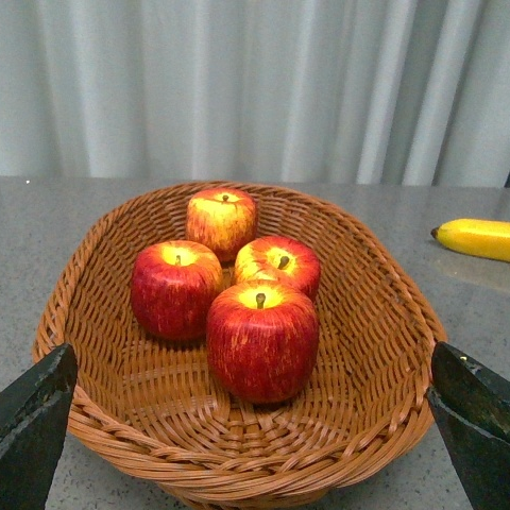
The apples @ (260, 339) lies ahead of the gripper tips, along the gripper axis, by 10.0 cm.
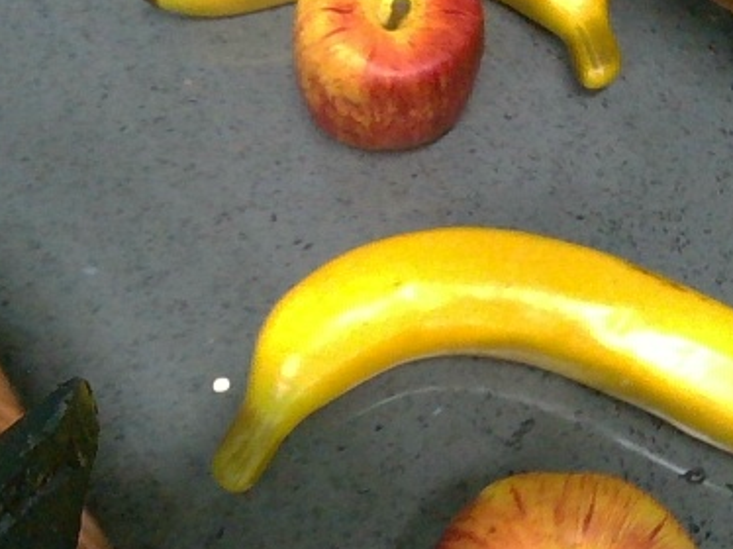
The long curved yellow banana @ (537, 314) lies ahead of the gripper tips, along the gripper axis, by 10.4 cm.
